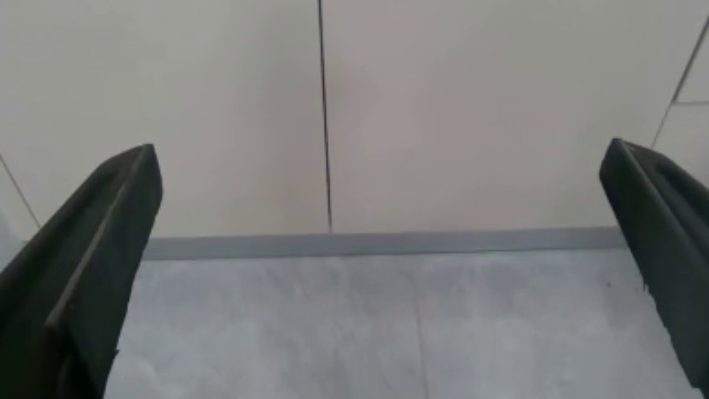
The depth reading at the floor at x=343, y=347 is 0.895 meters.
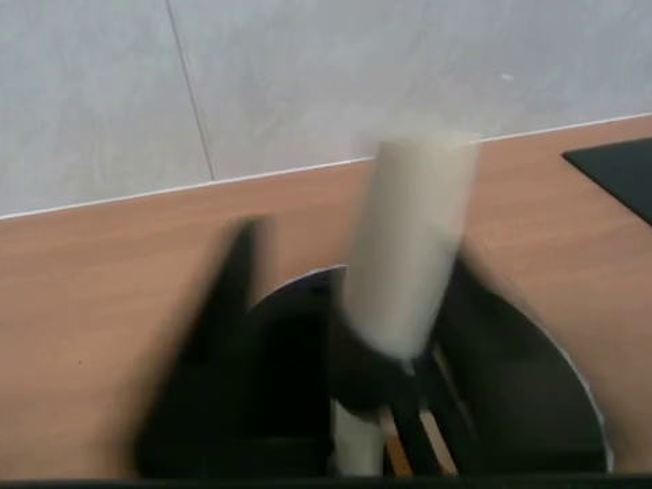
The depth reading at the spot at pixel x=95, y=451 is 0.353 meters.
